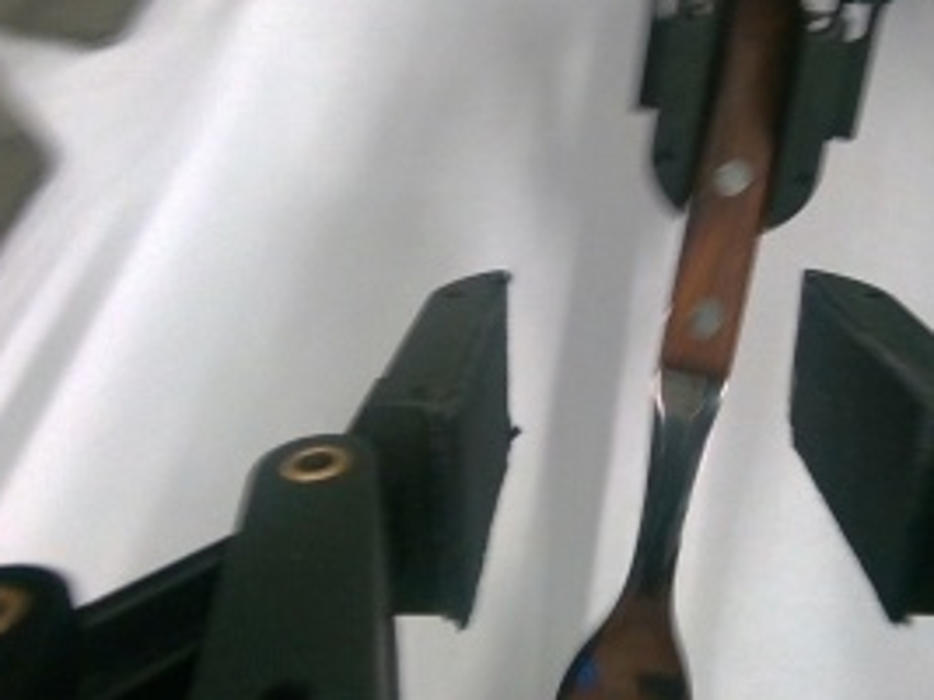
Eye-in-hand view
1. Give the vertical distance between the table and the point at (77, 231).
Its height is 0.0 centimeters.
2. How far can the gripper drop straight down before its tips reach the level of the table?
The drop is 7.0 centimeters.
